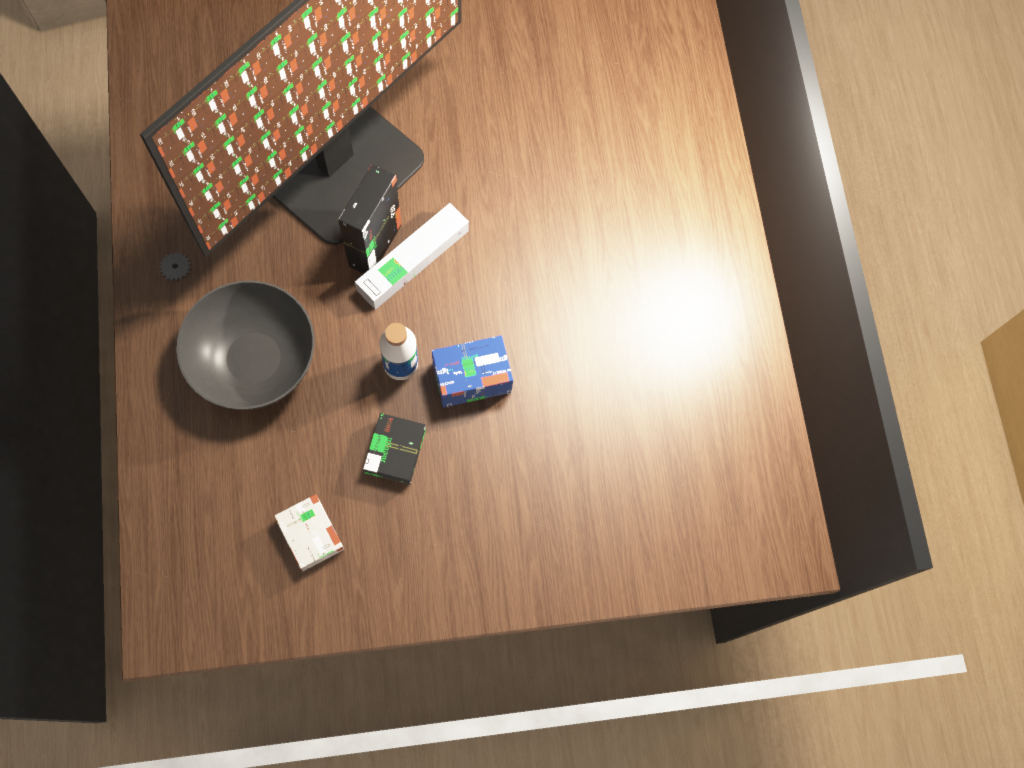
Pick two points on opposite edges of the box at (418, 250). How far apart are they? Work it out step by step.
Physical size ≈ 20.0 cm
Opposite edges: (363, 297), (461, 215)
Size in the image = √((461 - 363)² + (297 - 215)²) = 128 px
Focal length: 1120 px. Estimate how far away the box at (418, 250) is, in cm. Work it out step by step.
Depth = focal length × physical size / size in the image = 1120 × 20.0 / 128 = 175.0 cm
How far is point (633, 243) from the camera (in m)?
1.773
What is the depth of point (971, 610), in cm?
245.3
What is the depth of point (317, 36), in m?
1.434
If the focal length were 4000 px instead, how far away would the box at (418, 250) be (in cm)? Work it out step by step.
Depth = focal length × physical size / size in the image = 4000 × 20.0 / 128 = 625.0 cm
